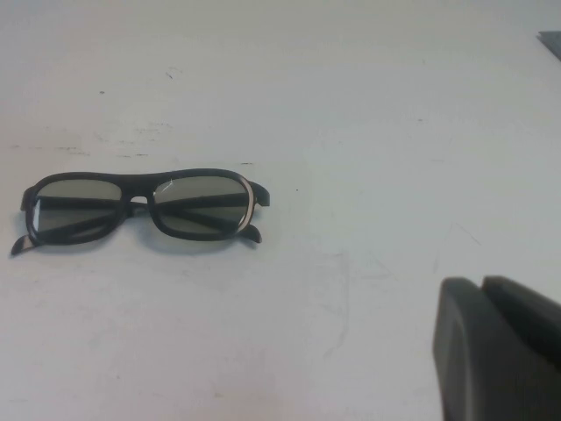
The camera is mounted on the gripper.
Work out which of the surface at <415, 32> and the surface at <283, 311> is closer to the camera.
Answer:
The surface at <283, 311>
Say how far the surface at <244, 347> is from the surface at <460, 60>.
Answer:
39.9 centimetres
The surface at <244, 347> — depth?
Answer:
28.5 centimetres
Which is further off, the surface at <366, 378> or the surface at <460, 60>?
Answer:
The surface at <460, 60>
Does the surface at <374, 177> lie farther from the camera than the surface at <278, 254>? Reply YES or NO.
Answer:
YES
I want to know how far the surface at <278, 254> is from the surface at <415, 32>.
Answer:
38.2 centimetres
